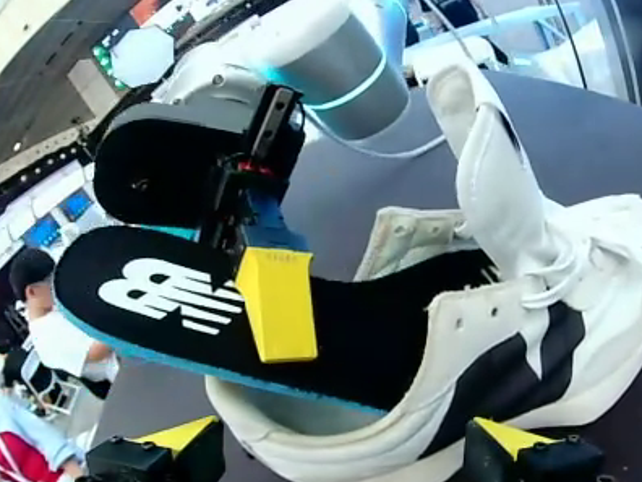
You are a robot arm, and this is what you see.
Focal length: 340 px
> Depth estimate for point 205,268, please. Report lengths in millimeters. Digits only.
131
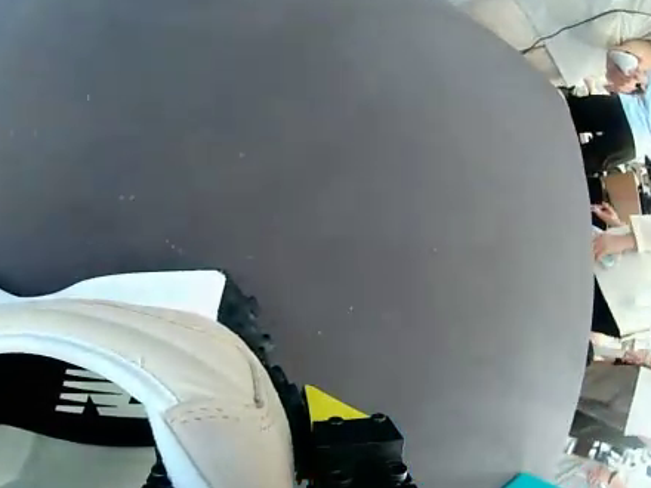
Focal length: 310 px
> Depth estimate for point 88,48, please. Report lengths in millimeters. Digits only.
128
